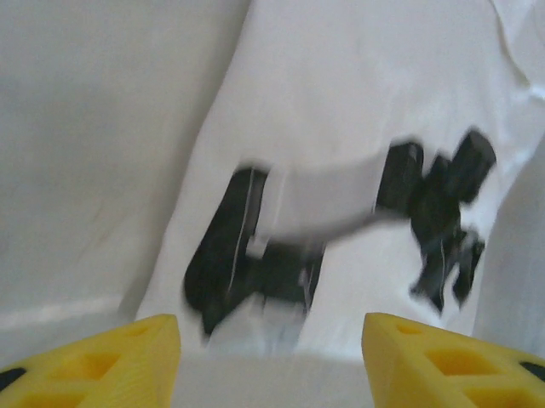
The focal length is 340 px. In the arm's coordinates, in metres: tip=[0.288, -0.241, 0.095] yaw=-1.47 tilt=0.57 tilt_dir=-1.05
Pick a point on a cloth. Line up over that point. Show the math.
Cloth: pixel (332, 81)
Spot straight below the gripper: (187, 249)
Offset right in the image ≈ 0.080 m
Offset up in the image ≈ 0.078 m
Image right, in the arm's axes = (cos(yaw), sin(yaw)) = (cos(-1.47), sin(-1.47)) = (0.101, -0.995)
Image up, in the arm's axes = (-sin(yaw), cos(yaw)) = (0.995, 0.101)
Move = offset right × image right + offset up × image up = 0.080 × (0.101, -0.995) + 0.078 × (0.995, 0.101) = (0.086, -0.072) m
Goal = tip + move = (0.288, -0.241) + (0.086, -0.072) = (0.374, -0.313) m
Distance to move = √(0.086² + (-0.072)²) = 0.112 m
Lined up before moving (within 0.02 m)? 0.112 ≥ 0.02, so no
